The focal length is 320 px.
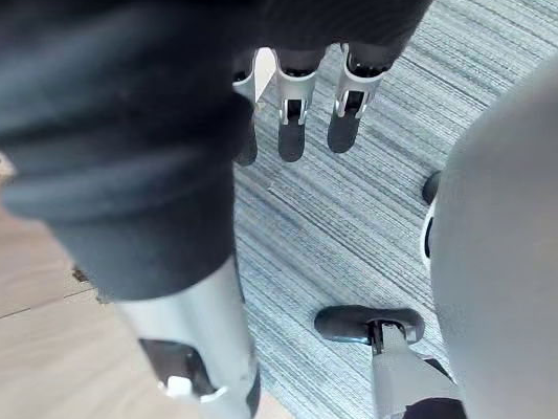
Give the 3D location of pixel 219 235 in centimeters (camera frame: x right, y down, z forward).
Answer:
(-1.2, 0.5, 6.3)

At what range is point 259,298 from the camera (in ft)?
2.17

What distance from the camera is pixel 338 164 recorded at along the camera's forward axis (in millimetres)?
612

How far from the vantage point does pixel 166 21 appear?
0.04 meters

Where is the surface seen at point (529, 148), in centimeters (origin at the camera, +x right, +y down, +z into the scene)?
(6.3, -1.5, 8.7)

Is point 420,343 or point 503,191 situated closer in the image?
point 503,191

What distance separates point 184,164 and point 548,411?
0.10 metres

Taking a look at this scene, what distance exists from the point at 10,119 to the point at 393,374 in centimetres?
48.1

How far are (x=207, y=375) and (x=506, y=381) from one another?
0.263 feet

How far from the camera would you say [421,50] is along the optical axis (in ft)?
1.88

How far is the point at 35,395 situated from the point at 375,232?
22.29 inches

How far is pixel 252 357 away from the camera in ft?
0.26

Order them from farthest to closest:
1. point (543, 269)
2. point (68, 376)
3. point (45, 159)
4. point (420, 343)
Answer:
point (420, 343)
point (68, 376)
point (543, 269)
point (45, 159)

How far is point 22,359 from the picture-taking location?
0.37m

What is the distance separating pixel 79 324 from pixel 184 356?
0.53 m

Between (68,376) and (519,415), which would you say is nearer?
(519,415)

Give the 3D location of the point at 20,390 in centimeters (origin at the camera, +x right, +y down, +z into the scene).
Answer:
(-31.3, 21.8, 34.6)

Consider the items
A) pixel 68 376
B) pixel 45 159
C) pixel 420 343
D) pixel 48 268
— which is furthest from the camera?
pixel 420 343

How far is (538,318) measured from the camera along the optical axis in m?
0.08

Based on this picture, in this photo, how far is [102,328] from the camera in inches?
19.43

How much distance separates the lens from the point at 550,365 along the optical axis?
7.7 centimetres

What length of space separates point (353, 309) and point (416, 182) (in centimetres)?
25.6

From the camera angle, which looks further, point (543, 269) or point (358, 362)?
point (358, 362)
